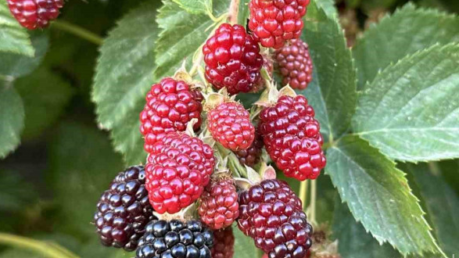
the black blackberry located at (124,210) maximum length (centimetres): 2.4
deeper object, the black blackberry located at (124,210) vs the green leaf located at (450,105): green leaf
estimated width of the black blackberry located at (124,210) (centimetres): 1.7
